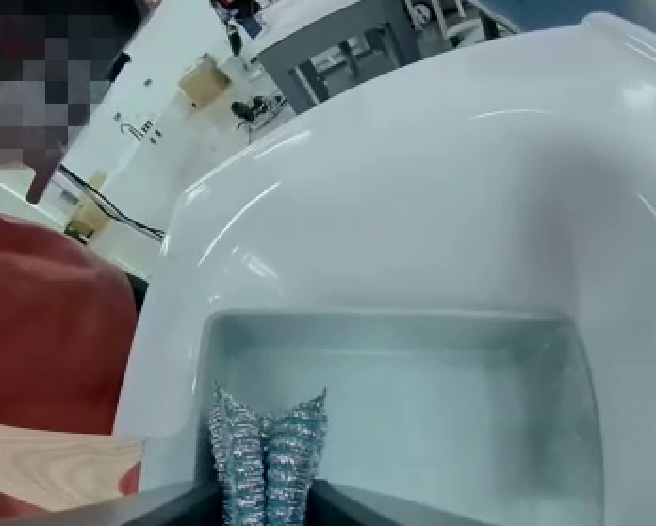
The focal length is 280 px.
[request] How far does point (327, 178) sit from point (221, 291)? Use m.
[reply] 0.096
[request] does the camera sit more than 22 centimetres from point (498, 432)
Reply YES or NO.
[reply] NO
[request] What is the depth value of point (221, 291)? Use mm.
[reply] 161
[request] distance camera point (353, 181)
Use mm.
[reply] 179
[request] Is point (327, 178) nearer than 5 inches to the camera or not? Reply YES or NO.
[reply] NO
